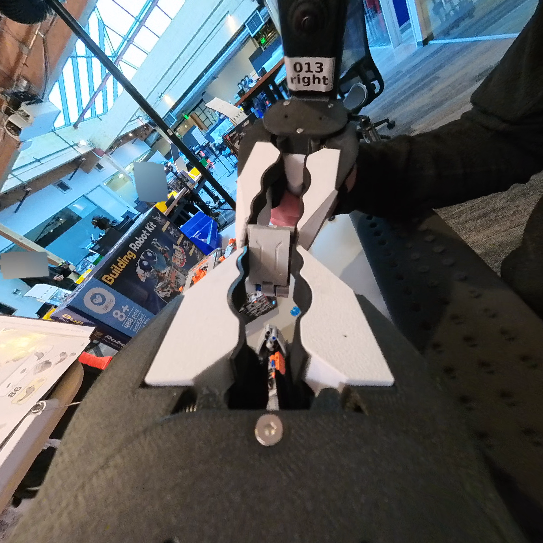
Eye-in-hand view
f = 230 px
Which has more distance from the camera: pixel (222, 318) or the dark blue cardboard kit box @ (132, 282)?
The dark blue cardboard kit box @ (132, 282) is more distant.
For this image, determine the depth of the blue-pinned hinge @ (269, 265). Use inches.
Somewhere near 5.5 inches.
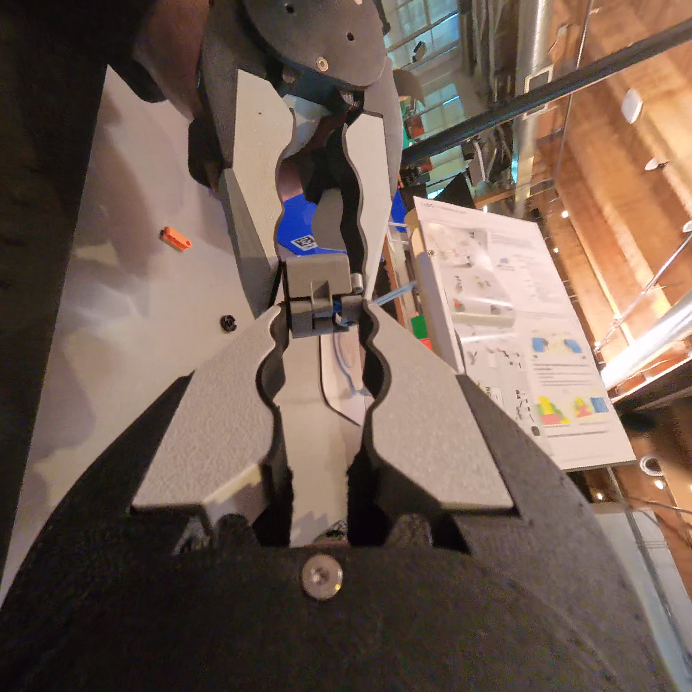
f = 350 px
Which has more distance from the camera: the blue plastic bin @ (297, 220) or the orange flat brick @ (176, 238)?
The blue plastic bin is more distant.
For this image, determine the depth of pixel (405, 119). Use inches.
Somewhere near 148.4 inches.
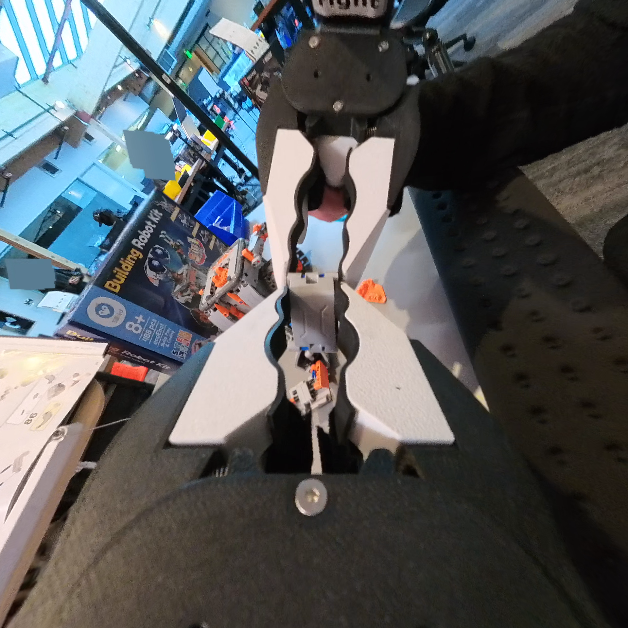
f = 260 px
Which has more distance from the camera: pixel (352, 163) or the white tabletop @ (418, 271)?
The white tabletop @ (418, 271) is more distant.
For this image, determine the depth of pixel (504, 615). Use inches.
Somewhere near 1.5 inches.
